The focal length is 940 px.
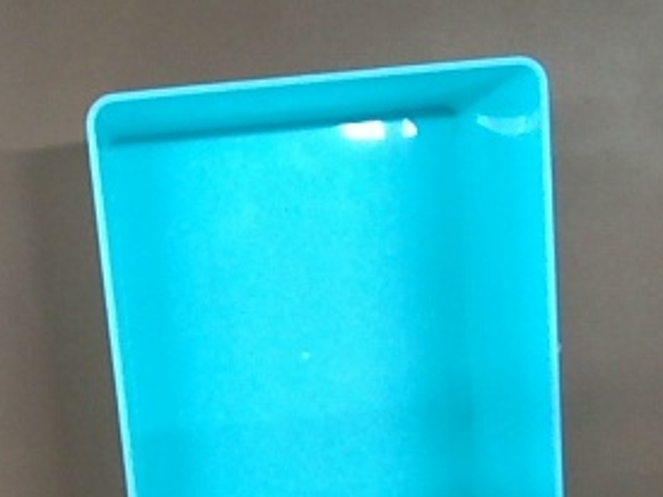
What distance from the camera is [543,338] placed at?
53.3 cm

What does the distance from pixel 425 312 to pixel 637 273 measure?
0.469 ft

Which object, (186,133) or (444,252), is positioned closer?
(186,133)

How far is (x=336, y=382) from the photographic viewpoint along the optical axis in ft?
1.978

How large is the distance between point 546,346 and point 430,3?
22.7cm

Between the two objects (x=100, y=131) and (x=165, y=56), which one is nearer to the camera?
(x=100, y=131)

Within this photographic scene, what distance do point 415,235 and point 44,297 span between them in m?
0.237

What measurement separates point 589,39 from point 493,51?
2.47 inches

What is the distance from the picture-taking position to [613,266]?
2.124 feet

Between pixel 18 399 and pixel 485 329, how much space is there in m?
0.293

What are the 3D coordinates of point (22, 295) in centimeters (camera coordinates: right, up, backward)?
(-18.9, -2.8, -55.5)

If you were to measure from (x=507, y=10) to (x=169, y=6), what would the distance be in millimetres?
210

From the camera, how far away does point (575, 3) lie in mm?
640

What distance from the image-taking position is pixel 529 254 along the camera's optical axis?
54.3 centimetres

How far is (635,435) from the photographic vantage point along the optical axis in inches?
25.68

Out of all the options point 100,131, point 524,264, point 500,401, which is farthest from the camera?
point 500,401

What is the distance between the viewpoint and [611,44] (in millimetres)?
646

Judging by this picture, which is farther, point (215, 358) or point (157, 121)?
point (215, 358)

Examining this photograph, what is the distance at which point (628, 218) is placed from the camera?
65.0cm

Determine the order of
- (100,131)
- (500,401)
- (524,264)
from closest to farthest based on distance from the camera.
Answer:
(100,131) → (524,264) → (500,401)

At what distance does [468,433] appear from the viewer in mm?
623

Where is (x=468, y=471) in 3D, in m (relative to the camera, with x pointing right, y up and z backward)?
(0.089, -0.147, -0.624)

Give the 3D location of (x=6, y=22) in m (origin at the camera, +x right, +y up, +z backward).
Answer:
(-0.194, 0.135, -0.554)
